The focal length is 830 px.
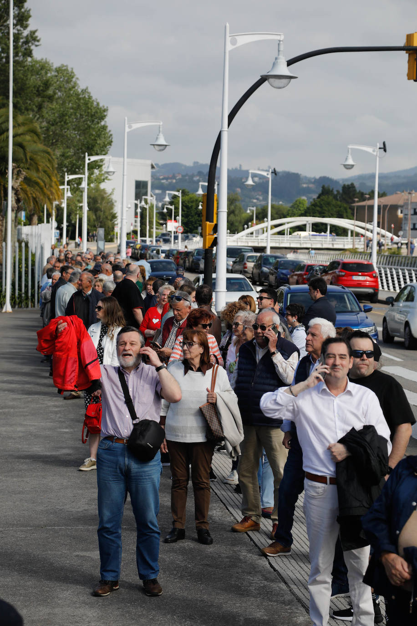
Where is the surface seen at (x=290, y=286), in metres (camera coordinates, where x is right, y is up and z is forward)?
(1.84, 0.58, 18.61)

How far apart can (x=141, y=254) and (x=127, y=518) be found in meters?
19.6

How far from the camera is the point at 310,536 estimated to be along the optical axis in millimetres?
4812

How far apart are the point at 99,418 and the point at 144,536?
312 cm

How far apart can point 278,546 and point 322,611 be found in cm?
157

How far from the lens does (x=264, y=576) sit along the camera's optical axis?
5895mm

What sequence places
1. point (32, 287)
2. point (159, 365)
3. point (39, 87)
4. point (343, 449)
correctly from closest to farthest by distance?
point (343, 449) → point (159, 365) → point (32, 287) → point (39, 87)

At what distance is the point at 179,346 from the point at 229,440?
1.40m

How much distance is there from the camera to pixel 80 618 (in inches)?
202

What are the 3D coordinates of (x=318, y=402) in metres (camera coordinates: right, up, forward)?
(0.63, -0.51, 4.78)

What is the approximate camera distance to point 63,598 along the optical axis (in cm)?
544

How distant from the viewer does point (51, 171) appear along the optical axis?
39031 millimetres

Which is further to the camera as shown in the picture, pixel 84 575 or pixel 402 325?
pixel 402 325

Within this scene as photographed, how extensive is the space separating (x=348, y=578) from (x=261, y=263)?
139ft

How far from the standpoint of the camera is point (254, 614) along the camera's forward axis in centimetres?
521

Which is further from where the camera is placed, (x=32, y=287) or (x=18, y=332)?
(x=32, y=287)

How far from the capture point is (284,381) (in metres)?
6.59

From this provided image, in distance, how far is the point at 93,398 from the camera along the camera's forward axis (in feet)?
28.1

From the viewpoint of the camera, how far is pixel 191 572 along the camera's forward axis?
5.95 meters

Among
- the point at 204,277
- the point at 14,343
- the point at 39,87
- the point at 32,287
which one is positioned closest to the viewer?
the point at 204,277

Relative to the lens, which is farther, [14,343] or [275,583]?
[14,343]

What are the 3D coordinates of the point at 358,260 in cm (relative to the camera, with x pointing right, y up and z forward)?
(654, 228, 3644)

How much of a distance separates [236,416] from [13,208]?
31146 mm
